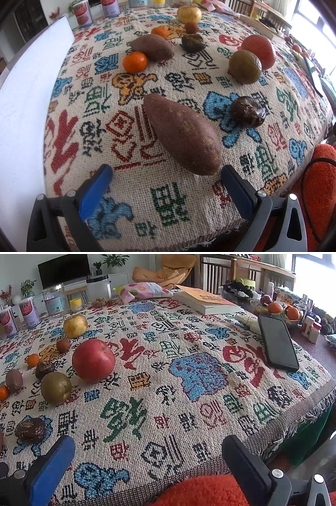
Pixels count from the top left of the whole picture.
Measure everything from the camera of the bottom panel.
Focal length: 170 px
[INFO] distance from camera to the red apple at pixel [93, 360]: 23.4 centimetres.
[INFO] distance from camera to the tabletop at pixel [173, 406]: 22.4 centimetres.
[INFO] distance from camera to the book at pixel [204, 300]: 45.0 centimetres.
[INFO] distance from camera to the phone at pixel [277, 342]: 28.5 centimetres.
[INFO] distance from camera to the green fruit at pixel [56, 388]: 21.7 centimetres.
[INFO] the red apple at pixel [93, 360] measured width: 6.4 centimetres.
